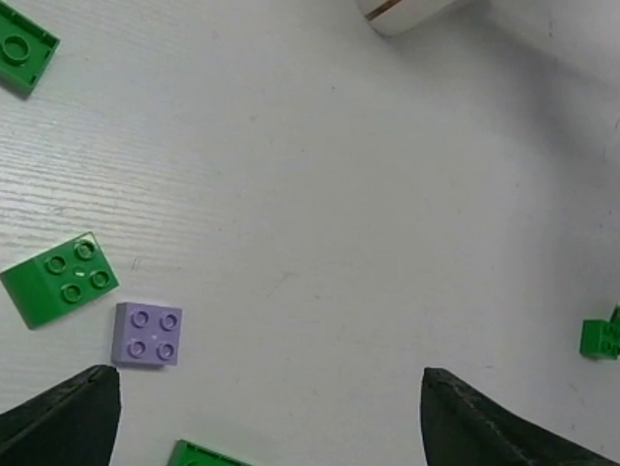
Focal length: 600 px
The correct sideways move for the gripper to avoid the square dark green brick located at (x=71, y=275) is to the right.
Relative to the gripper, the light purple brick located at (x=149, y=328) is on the left.
